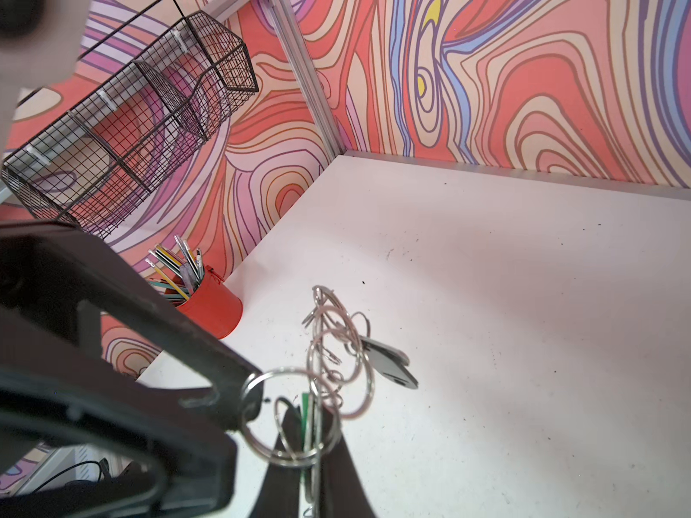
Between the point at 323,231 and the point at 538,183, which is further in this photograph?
the point at 323,231

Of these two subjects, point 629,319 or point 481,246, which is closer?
point 629,319

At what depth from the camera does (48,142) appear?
14.88 inches

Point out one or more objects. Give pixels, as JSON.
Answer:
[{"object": "black key", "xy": [387, 366]}]

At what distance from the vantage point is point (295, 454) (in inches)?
2.79

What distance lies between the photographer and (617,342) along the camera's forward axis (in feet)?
1.121

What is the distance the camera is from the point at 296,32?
62.3 cm

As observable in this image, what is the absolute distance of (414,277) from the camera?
47.2cm

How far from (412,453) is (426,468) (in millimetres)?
18

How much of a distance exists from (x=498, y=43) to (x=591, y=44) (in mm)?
102

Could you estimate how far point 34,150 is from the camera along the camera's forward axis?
1.201 feet

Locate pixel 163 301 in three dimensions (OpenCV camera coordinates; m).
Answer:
(-0.059, 0.013, 0.087)

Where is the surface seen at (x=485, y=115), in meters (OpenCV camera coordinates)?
(0.230, -0.224, 0.521)

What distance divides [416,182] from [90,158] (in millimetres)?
584

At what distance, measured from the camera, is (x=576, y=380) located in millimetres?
332

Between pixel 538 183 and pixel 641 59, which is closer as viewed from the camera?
pixel 641 59

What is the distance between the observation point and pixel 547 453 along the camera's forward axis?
0.998 feet

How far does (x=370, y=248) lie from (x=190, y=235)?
1.284 feet
